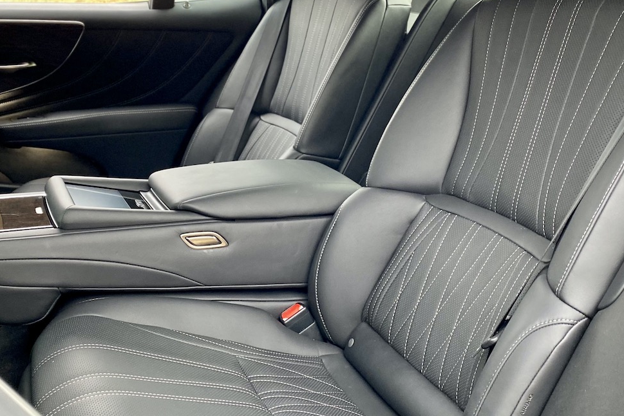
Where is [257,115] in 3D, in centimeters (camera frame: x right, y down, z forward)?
(-20, -33, 271)

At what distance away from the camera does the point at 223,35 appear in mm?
3172

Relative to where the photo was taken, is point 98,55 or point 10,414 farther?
point 98,55

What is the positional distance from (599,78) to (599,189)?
0.25m

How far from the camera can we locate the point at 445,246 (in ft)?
4.99

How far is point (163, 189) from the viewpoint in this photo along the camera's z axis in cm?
187

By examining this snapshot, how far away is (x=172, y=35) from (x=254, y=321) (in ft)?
5.56

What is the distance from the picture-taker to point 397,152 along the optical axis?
5.50 ft

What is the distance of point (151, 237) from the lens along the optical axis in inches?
67.3

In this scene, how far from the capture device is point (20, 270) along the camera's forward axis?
1.62 m

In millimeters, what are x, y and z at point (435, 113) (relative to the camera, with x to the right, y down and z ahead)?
(264, -203, 1637)

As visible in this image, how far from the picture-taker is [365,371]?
1591mm

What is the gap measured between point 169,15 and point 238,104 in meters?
0.63

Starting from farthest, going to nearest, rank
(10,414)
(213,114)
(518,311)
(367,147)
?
(213,114) > (367,147) > (518,311) > (10,414)

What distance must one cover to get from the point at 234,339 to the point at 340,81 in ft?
3.07

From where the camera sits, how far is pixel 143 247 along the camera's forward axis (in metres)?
1.70

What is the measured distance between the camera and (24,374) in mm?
1488

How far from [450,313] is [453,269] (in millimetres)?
90

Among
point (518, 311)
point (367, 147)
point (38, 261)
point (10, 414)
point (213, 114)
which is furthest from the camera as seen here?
point (213, 114)

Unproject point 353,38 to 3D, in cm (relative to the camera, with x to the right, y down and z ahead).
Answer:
(12, -50, 226)

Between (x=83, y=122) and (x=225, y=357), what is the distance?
161 centimetres

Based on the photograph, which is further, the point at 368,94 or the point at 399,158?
the point at 368,94

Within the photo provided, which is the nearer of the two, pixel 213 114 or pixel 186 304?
pixel 186 304
